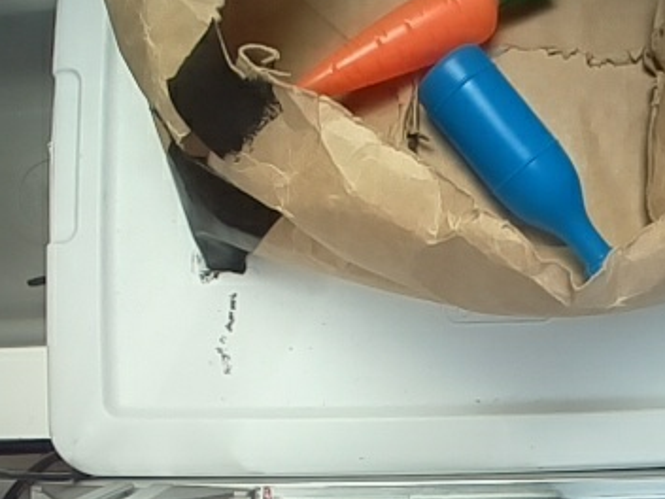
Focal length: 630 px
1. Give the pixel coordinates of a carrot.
column 407, row 38
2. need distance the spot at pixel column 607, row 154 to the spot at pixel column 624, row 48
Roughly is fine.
5 cm.
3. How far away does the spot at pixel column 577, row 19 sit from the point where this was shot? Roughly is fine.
28 cm.
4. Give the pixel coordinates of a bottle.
column 511, row 155
